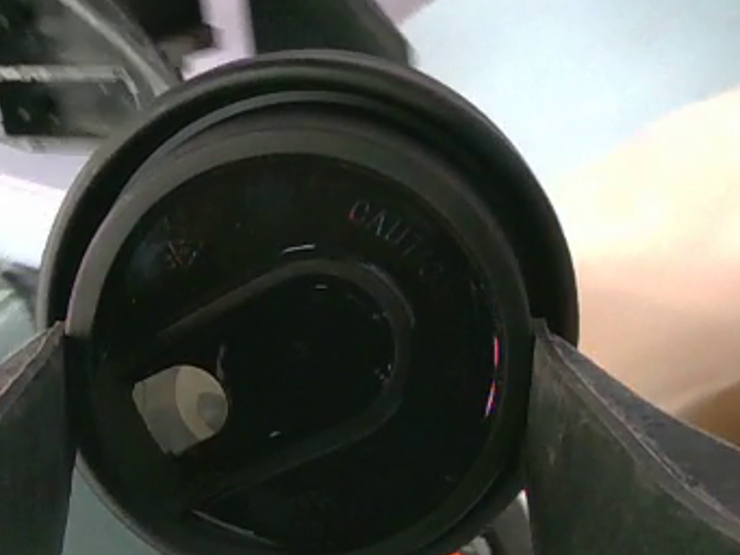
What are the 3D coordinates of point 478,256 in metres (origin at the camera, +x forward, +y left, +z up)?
(0.137, -0.015, 0.003)

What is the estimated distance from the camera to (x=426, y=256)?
0.140 metres

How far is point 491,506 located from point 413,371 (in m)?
0.025

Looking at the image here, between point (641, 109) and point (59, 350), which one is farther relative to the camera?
point (641, 109)

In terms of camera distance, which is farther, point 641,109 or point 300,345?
point 641,109

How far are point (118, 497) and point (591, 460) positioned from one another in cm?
7.3

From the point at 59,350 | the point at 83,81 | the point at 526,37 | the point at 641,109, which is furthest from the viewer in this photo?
the point at 526,37

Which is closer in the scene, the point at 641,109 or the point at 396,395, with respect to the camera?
the point at 396,395

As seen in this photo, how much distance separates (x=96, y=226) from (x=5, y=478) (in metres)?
0.051

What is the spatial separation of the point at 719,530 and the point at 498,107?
27.48 inches

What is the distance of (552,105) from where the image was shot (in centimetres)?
72.5

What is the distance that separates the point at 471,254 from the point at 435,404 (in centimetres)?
2.4

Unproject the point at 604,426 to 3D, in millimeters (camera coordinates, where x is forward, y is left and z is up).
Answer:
(104, -25, -16)

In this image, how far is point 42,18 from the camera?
27.3 cm

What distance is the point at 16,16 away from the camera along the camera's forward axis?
0.901 ft

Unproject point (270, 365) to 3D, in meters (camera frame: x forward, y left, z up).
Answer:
(0.144, 0.015, -0.013)

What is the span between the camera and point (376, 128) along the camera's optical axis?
0.454ft

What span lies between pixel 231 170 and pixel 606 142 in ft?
1.916

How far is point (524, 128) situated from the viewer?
0.728m

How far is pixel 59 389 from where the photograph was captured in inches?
4.84

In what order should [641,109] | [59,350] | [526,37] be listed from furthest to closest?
1. [526,37]
2. [641,109]
3. [59,350]

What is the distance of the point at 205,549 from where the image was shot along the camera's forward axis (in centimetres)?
14.4

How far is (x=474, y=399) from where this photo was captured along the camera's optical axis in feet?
0.471
